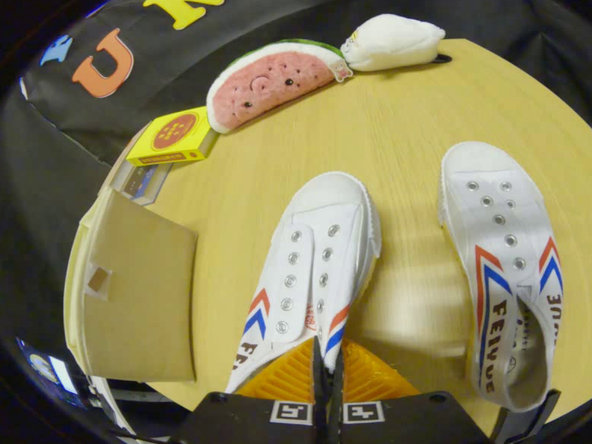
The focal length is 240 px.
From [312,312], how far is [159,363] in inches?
9.73

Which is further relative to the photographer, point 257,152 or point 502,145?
point 257,152

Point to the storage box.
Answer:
(140, 293)

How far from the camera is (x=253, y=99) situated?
15.95 inches

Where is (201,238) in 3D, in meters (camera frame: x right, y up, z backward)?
(-0.151, -0.028, -0.365)

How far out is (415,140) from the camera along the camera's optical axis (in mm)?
249

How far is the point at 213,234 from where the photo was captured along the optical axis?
1.156ft

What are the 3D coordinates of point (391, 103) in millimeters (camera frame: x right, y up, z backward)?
(134, 206, -304)

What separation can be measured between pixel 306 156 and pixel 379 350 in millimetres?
286

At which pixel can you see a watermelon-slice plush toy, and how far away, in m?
[269, 84], 0.383 m

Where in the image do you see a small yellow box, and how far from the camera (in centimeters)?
[174,138], 51.3 centimeters

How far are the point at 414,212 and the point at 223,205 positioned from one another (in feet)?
0.919

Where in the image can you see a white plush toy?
[393, 41]

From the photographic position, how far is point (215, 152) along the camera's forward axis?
49.5cm

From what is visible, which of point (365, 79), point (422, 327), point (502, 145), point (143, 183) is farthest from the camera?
point (143, 183)

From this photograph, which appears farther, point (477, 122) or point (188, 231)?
point (188, 231)

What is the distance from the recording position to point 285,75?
1.213 ft

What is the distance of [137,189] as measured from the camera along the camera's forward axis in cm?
56.7

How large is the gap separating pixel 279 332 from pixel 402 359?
4.19 inches

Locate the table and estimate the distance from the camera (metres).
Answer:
[396,125], 0.277 metres

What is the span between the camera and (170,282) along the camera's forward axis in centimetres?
29.1

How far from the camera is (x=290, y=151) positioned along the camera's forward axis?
358 mm
